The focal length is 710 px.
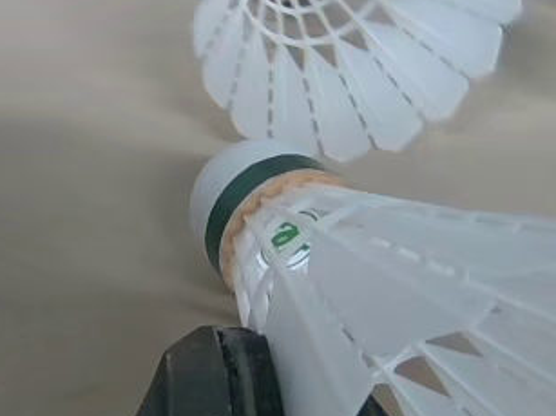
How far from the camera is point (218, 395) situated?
6.9 centimetres

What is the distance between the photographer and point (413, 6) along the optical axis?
0.172 metres

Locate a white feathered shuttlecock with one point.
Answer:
[413, 335]

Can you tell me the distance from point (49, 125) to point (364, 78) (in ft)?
0.229

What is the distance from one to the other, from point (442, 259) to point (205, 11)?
97mm

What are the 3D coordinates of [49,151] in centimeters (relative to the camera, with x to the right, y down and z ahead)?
(-4.7, -1.2, 14.3)

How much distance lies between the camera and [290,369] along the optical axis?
75 millimetres

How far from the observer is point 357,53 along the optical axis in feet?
0.548

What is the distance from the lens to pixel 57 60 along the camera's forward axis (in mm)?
163

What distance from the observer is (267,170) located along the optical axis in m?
0.119

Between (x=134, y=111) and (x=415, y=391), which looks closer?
(x=415, y=391)

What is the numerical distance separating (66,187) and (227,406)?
0.082m

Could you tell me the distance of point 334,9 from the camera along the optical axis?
0.555ft

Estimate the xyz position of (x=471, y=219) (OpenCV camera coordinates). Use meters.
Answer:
(0.027, 0.002, 0.105)

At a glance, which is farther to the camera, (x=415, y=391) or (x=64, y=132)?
(x=64, y=132)

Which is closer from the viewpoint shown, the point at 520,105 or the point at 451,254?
the point at 451,254

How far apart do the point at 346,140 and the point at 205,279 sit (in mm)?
50

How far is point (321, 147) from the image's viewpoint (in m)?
0.156
